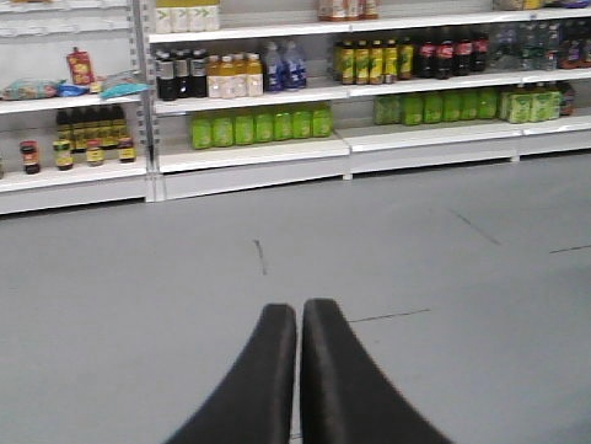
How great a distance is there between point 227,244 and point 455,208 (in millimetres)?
966

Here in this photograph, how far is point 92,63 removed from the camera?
9.252 feet

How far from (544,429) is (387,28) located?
214.3 cm

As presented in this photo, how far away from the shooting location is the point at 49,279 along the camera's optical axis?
6.865 feet

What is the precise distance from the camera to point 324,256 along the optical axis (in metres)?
2.187

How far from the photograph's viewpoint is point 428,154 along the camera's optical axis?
294.7cm

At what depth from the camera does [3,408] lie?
1.511 metres

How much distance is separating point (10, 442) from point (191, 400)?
1.324ft

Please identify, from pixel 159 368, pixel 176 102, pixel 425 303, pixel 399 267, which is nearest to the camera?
pixel 159 368

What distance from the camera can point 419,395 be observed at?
150.2 cm

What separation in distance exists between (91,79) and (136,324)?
4.618 ft

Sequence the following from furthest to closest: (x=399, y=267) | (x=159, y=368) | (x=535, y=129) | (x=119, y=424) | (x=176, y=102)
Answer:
(x=535, y=129) → (x=176, y=102) → (x=399, y=267) → (x=159, y=368) → (x=119, y=424)

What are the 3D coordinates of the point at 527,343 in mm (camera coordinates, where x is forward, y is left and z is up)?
(1680, -631, -330)

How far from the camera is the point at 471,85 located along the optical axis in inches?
115.38

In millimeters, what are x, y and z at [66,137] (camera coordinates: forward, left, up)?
(2759, 1036, 386)

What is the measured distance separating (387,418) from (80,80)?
2.923m

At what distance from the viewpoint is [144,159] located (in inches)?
109.41

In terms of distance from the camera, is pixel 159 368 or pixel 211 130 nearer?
pixel 159 368

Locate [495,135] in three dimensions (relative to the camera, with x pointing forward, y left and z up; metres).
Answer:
(2.979, -0.985, 0.424)

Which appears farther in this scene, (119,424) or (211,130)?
(211,130)

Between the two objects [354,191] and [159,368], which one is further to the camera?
[354,191]

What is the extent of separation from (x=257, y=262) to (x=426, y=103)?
144.5 centimetres

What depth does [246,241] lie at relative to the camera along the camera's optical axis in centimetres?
231.5
